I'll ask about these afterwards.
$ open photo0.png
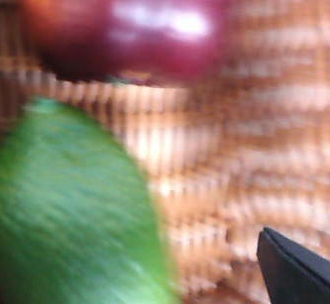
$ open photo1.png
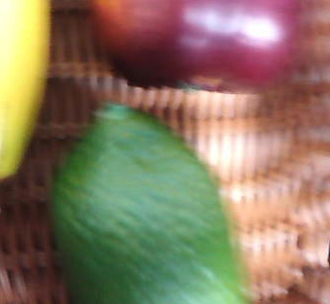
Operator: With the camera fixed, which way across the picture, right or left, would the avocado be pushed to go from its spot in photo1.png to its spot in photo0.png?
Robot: left
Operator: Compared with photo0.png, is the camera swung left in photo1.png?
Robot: yes
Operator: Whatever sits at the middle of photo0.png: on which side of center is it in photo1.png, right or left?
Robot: right
